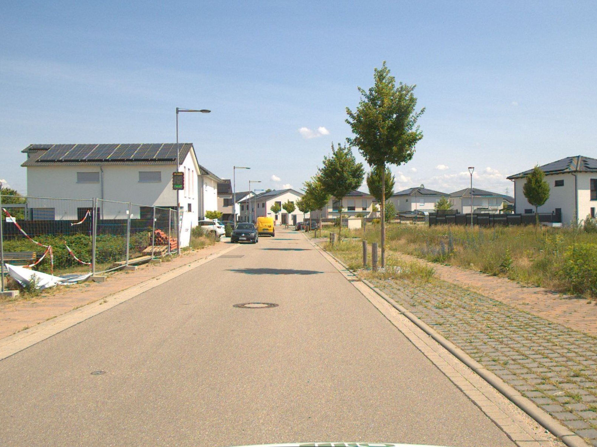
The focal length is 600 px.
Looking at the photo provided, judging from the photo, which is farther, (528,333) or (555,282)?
(555,282)

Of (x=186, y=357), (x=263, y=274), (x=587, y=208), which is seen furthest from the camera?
(x=587, y=208)

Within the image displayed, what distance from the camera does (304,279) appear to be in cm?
1650

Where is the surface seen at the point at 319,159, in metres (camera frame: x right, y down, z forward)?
(1.20, -3.49, 34.22)

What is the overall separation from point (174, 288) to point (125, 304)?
2624 mm

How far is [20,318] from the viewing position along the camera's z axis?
31.0 ft

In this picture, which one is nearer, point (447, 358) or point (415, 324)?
point (447, 358)

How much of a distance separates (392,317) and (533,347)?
3091mm

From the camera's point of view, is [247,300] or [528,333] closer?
[528,333]

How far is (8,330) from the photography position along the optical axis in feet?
27.5

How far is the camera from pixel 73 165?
44428 millimetres

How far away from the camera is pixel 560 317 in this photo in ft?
28.7

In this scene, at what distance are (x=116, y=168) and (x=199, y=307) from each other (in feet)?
119

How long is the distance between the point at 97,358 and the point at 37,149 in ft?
149

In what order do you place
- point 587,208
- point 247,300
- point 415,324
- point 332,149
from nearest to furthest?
point 415,324, point 247,300, point 332,149, point 587,208

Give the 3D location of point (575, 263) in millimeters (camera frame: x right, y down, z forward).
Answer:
(5560, 759, 11940)

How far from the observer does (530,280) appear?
1327 centimetres

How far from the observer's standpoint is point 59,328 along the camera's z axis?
867 cm

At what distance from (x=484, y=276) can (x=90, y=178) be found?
36.0 m

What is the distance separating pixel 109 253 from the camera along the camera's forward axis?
1486 inches

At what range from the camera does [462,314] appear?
383 inches

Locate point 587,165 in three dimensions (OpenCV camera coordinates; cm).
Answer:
(3178, -608, 6531)

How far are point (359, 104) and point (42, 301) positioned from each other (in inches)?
410
